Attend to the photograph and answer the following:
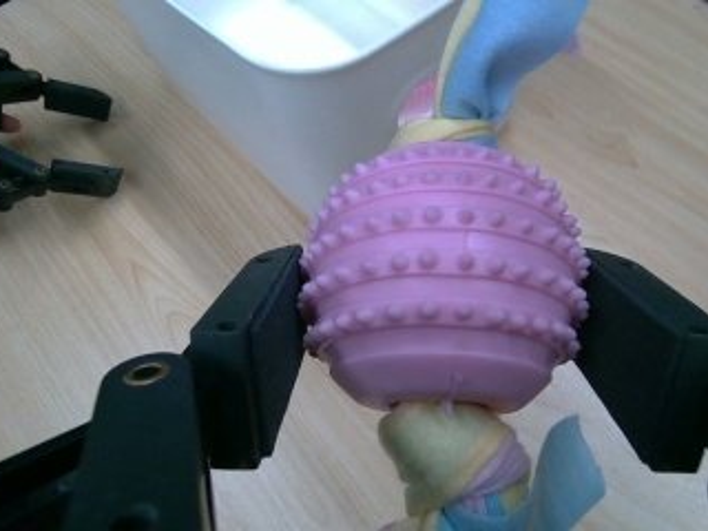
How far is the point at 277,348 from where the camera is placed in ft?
0.272

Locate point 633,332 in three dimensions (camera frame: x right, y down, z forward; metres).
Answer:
(0.047, 0.011, 0.076)

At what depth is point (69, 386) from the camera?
11.72 inches

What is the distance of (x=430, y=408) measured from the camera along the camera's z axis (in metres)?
0.078

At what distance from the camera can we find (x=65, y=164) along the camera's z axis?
0.316m

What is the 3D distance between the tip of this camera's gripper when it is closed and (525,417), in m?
0.175

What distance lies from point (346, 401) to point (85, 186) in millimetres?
219

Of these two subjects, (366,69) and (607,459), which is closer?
(366,69)

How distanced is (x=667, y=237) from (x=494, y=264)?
272 millimetres

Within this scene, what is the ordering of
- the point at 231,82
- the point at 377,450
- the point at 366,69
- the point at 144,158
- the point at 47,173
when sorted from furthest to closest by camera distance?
the point at 144,158, the point at 47,173, the point at 377,450, the point at 231,82, the point at 366,69

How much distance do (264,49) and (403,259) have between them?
0.365 m

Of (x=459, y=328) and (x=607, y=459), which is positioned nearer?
(x=459, y=328)

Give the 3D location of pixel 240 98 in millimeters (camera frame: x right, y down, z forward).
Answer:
(-52, -78, 230)

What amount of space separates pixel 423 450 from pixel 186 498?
0.128 feet

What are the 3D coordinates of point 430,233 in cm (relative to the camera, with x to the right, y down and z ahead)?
(1.2, -0.5, 7.7)

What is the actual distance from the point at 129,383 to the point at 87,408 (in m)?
0.263

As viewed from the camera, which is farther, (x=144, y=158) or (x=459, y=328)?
(x=144, y=158)

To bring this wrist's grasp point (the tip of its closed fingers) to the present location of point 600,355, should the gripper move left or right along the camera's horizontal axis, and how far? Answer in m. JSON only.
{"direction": "right", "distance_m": 0.027}

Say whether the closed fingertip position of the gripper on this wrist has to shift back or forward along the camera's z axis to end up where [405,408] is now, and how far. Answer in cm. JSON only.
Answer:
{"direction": "back", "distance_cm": 3.1}

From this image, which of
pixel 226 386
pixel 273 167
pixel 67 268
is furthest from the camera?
pixel 67 268

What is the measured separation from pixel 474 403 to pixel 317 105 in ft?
0.473

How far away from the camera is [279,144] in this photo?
23.7 cm

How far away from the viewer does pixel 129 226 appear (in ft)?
1.116

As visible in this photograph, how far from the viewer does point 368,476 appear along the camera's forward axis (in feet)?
0.821

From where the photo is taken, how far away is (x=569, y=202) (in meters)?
0.302

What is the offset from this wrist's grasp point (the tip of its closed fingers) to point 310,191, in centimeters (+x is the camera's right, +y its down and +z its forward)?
(-4.2, -4.7, 15.3)

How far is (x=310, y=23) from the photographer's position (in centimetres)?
39.7
